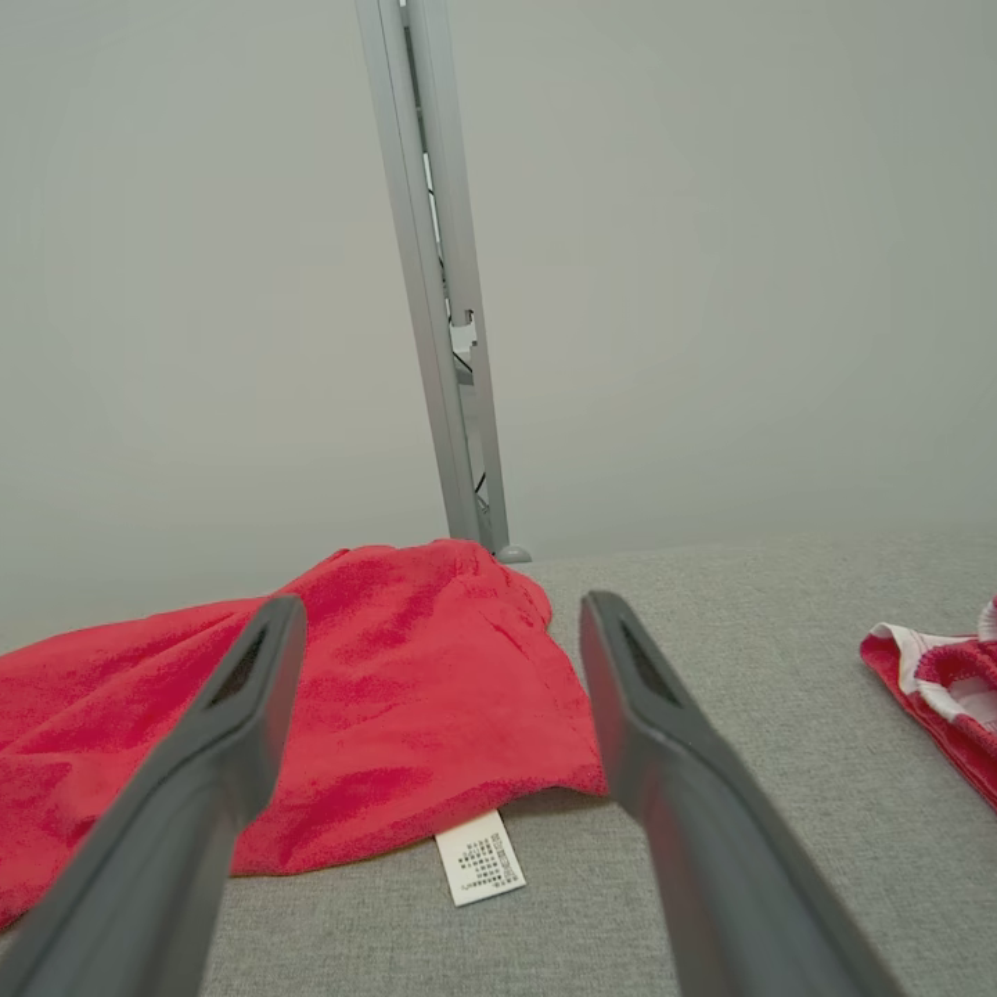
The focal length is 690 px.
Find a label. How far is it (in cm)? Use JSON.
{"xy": [481, 857], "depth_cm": 23.5}
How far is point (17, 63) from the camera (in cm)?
61.0
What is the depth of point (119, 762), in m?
0.279
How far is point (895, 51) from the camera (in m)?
0.540
